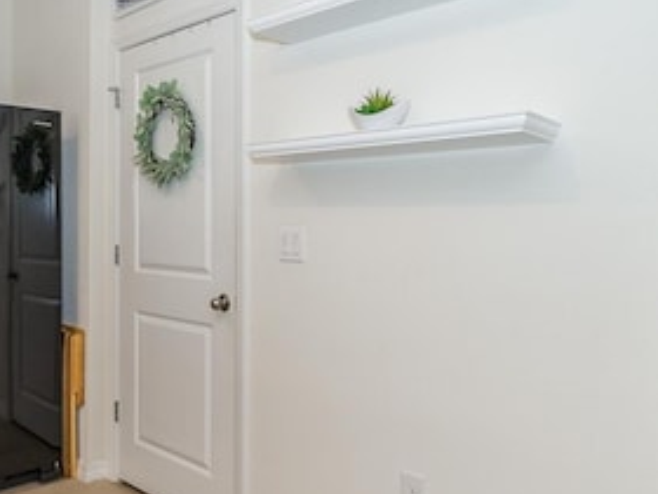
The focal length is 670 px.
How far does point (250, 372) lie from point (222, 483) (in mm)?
516

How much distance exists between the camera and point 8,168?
2.77 m

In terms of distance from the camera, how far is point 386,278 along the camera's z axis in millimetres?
2111

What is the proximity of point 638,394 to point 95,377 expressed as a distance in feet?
7.58

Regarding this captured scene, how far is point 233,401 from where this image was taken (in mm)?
2575

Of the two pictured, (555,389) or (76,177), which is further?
(76,177)

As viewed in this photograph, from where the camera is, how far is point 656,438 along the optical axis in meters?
1.69

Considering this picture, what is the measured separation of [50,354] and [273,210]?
1415 millimetres

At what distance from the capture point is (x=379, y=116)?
1.98 m

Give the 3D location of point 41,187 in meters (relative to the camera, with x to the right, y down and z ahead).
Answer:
(-1.35, -0.28, 2.91)

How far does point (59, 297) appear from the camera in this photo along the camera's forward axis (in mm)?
3000

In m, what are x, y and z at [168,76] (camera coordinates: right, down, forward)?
(-0.71, -0.74, 2.78)

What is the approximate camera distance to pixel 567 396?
181cm

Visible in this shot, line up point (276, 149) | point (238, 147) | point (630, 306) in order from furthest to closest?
point (238, 147), point (276, 149), point (630, 306)

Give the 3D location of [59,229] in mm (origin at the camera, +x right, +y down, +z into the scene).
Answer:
(-1294, -84, 3002)

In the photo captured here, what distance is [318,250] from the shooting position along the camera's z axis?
2.27 meters

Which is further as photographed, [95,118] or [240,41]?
[95,118]

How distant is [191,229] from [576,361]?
1.54m

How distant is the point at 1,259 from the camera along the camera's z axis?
278cm

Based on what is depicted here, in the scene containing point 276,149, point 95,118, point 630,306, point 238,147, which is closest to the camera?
point 630,306

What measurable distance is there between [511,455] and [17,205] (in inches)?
87.5

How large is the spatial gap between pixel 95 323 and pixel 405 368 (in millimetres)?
1685

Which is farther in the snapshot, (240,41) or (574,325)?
(240,41)
